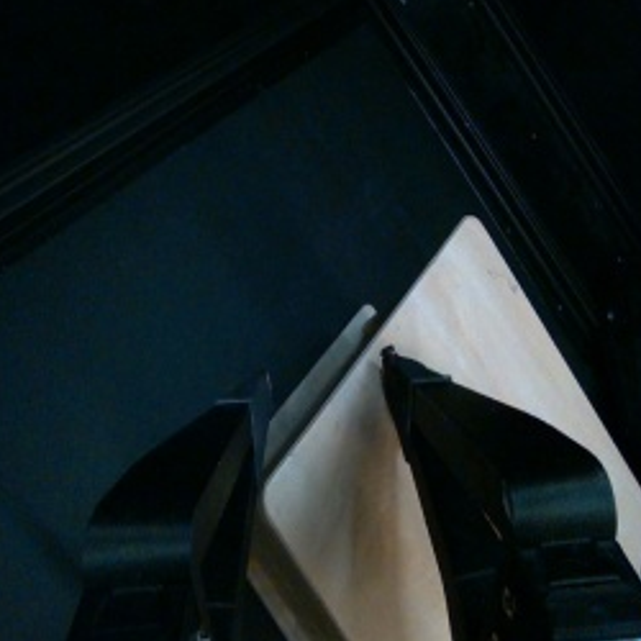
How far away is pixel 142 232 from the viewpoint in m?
0.248

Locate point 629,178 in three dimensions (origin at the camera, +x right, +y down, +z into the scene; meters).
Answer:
(0.369, -0.128, 0.475)

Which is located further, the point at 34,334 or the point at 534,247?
the point at 534,247

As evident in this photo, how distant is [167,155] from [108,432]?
13.7 cm

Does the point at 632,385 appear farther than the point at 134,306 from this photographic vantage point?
Yes

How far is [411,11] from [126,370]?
1.208ft

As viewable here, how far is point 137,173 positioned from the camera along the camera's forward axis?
25.7 cm

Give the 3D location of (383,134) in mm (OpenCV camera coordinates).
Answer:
(56, -123, 355)

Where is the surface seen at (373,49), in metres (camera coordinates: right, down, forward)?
(0.049, -0.189, 0.373)

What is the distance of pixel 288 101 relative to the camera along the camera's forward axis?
317 mm

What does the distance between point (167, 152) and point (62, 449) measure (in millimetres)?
150

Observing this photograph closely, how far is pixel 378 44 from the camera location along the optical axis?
1.241 feet

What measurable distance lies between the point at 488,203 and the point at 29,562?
1.346ft

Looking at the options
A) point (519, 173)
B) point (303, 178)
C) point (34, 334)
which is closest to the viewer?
point (34, 334)

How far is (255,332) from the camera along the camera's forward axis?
10.58 inches

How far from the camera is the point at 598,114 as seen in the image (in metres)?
0.464

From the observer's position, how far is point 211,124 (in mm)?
284

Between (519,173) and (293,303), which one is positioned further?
(519,173)

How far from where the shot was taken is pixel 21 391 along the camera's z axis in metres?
0.205

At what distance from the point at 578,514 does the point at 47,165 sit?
272mm

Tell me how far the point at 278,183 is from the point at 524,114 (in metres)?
0.313

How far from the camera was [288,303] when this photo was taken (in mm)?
283

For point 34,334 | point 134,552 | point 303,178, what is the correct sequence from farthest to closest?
point 303,178
point 34,334
point 134,552
